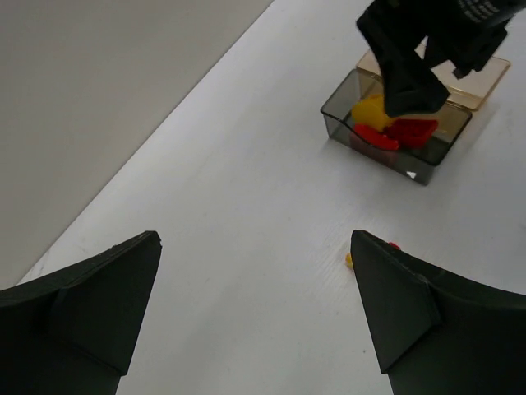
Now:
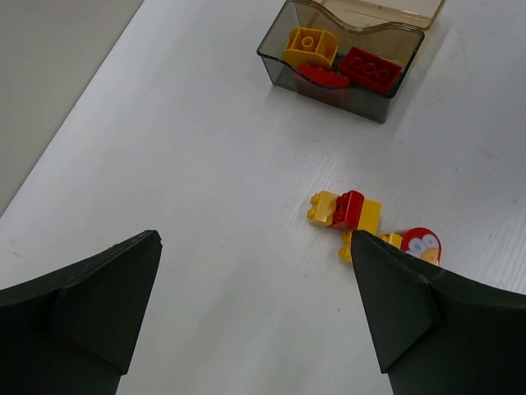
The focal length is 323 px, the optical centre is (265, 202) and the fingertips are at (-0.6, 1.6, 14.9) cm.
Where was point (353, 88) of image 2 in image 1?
[402, 152]
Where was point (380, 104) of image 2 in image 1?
[425, 169]
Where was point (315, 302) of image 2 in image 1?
[342, 340]
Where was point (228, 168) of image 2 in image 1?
[277, 205]
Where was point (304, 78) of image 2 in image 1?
[357, 136]
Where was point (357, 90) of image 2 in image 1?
[406, 155]
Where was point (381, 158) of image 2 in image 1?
[422, 217]
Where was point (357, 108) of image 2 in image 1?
[404, 169]
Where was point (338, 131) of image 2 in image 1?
[383, 187]
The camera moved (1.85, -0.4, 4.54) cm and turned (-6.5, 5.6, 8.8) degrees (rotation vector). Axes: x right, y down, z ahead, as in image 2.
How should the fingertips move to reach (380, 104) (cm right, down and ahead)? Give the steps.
In image 1: (425, 169)
Lens distortion: small
Corrected for the turn = (425, 169) rotated by (6.5, -5.6, -8.8) degrees = (381, 112)
Parallax in y = 112 − 104 = 8 px, too small to triangulate
Depth ≈ 33.4 cm
Right of the camera = (x − centre x) × depth / focal length = (380 − 265) × 33.4 / 323 = 11.9 cm
Down from the camera = (y − centre y) × depth / focal length = (104 − 202) × 33.4 / 323 = -10.1 cm
From the fingertips = (right, down, depth) − fingertips = (11.9, -10.1, 33.4) − (-0.6, 1.6, 14.9) = (12.5, -11.7, 18.5) cm
Between the fingers? no
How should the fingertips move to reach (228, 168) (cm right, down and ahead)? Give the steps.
In image 1: (277, 205)
Lens distortion: small, but the parallax is too slight for a reliable depth
Depth ≈ 40.0 cm
Right of the camera = (x − centre x) × depth / focal length = (228 − 265) × 40.0 / 323 = -4.6 cm
Down from the camera = (y − centre y) × depth / focal length = (168 − 202) × 40.0 / 323 = -4.2 cm
From the fingertips = (right, down, depth) − fingertips = (-4.6, -4.2, 40.0) − (-0.6, 1.6, 14.9) = (-4.0, -5.8, 25.1) cm
Between the fingers? no
